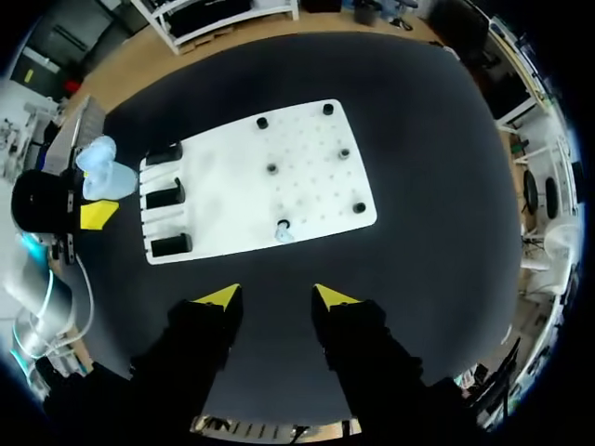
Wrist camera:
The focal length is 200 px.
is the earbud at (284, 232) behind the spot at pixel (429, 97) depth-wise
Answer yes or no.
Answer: No.
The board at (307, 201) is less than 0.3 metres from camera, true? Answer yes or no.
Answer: Yes.
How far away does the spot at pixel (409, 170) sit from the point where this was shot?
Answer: 0.201 metres.
